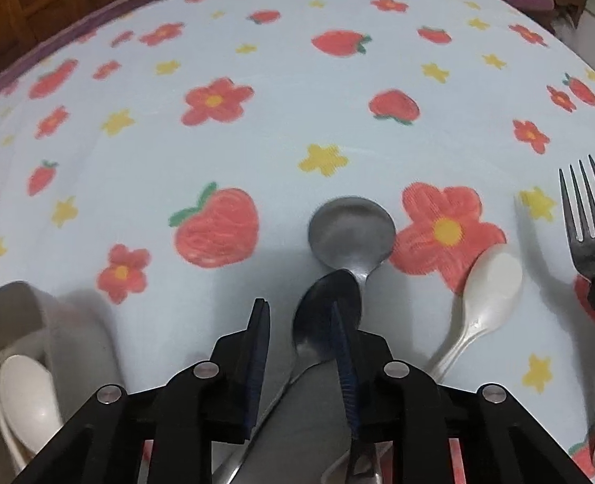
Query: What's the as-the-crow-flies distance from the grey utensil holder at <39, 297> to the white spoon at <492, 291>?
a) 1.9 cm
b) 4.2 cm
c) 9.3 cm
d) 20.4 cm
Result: d
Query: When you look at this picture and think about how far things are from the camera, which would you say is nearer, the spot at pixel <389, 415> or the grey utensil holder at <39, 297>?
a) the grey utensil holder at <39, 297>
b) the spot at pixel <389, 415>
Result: b
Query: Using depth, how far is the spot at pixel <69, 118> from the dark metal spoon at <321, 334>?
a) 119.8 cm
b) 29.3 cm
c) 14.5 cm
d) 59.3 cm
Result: b
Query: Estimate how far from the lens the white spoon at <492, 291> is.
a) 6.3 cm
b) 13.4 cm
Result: b
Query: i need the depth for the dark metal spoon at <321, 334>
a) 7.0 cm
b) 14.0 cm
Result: b
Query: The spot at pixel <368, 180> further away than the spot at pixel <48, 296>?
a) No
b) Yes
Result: b
